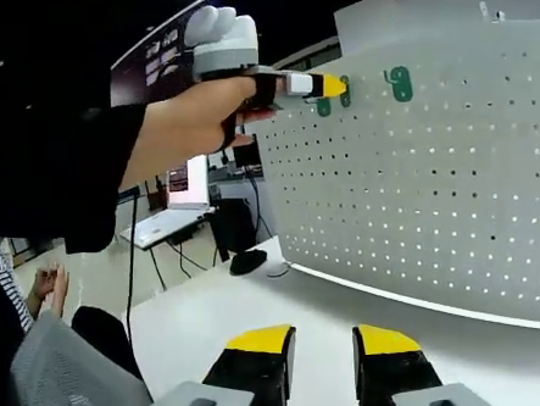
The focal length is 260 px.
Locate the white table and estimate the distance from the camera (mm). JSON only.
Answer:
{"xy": [277, 296], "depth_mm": 457}

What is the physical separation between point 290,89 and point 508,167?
24.6 centimetres

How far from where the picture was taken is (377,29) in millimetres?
2274

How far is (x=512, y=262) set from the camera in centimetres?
19.3

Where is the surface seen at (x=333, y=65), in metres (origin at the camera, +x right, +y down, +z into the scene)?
(0.083, -0.197, 0.321)

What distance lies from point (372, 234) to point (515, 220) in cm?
20.8

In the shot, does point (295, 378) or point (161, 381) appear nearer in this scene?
point (295, 378)

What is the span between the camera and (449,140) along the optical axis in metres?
0.229

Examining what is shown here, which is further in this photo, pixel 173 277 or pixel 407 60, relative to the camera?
pixel 173 277

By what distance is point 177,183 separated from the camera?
3.031ft

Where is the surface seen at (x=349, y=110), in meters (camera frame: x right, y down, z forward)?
(0.105, -0.129, 0.326)

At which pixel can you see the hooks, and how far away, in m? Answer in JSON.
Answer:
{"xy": [399, 83], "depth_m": 0.256}

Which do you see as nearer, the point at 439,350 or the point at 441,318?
the point at 439,350

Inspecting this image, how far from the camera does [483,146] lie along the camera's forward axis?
19.8 centimetres

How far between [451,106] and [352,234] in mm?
243

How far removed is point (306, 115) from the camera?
0.391 metres

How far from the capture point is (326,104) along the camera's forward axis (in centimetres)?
35.5

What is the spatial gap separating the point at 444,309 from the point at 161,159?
0.404 metres

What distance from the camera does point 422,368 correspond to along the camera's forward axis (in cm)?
5.9
